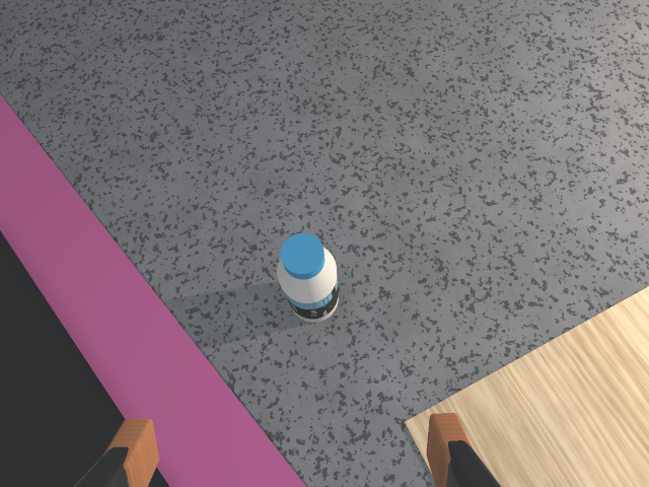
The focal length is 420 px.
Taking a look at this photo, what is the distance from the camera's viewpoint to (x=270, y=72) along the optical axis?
50.6cm

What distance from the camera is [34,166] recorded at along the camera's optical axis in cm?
125.1

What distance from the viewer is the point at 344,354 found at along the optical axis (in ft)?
1.234

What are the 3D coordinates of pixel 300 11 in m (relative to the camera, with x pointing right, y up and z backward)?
(-0.031, 0.301, -0.543)

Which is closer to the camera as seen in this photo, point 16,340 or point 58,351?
point 16,340

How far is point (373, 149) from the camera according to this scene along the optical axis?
0.457 meters

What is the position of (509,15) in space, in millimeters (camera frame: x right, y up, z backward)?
(232, 285, -523)

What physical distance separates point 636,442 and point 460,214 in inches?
9.36

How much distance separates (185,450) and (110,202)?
2.339 feet

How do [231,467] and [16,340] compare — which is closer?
[16,340]

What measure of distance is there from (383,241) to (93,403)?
0.814 metres

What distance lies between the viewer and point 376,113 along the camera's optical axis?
476 mm

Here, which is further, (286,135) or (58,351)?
(58,351)

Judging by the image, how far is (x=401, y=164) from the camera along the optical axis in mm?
448

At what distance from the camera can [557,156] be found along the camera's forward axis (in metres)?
0.443

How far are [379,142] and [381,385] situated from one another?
0.832 ft

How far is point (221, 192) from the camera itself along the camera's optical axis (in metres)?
0.446
